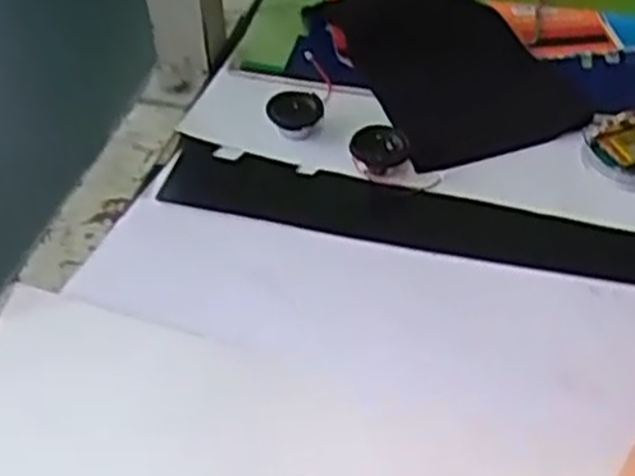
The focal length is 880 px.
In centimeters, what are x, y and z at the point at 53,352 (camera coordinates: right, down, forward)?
(-13.6, 5.9, 45.8)

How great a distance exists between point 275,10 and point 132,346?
34.7 centimetres

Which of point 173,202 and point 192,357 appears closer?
point 192,357

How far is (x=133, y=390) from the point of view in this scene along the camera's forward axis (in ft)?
1.513

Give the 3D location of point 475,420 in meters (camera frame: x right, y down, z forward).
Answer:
(0.088, 0.102, 0.490)

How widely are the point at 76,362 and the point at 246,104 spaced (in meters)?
0.214

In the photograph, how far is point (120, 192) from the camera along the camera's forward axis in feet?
1.794

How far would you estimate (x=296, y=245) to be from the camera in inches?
19.91

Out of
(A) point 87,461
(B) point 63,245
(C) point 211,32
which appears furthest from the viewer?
(C) point 211,32

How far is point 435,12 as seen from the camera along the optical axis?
2.253ft

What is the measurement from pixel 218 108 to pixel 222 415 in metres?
0.220

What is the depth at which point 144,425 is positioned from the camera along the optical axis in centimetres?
46.2

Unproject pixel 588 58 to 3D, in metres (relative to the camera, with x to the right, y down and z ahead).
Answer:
(0.199, -0.132, 0.644)

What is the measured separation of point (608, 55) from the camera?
647 millimetres

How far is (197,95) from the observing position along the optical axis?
0.638 m

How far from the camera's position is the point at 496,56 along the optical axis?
0.687m

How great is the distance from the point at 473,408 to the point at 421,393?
31mm

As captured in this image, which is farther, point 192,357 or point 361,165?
point 361,165

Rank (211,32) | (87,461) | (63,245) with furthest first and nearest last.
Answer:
(211,32), (63,245), (87,461)

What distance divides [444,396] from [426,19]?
324 millimetres

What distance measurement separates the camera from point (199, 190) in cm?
54.7

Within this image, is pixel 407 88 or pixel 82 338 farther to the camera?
pixel 407 88

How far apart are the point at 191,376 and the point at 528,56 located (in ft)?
1.231
